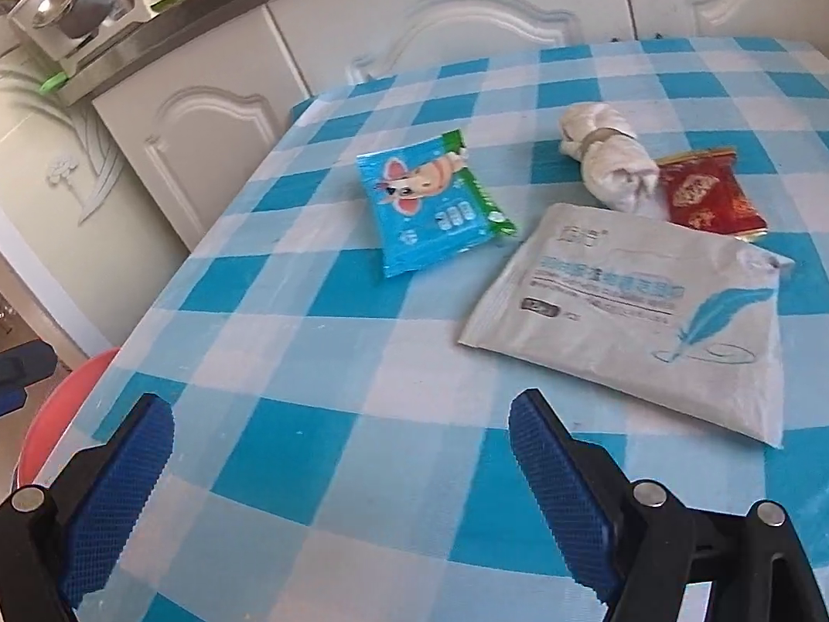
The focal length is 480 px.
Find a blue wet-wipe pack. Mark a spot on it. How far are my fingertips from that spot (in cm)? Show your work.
Where the fingertips would meet: at (350, 402), depth: about 12.9 cm
Blue wet-wipe pack: at (430, 207), depth: about 27.7 cm
Ahead = object depth - fingertip depth = 27.7 - 12.9 = 14.8 cm
Right of the fingertips: about 4.9 cm
Down from the fingertips: about -7.4 cm
Distance = sqrt(ahead^2 + right^2 + down^2) = sqrt(14.8^2 + 4.9^2 + (-7.4)^2) = 17.3 cm
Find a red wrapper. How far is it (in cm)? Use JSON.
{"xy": [705, 196], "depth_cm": 18.8}
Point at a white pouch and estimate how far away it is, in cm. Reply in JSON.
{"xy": [658, 312], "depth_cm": 16.2}
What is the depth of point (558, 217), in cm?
22.7
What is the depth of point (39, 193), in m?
0.72
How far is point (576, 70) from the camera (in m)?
0.38
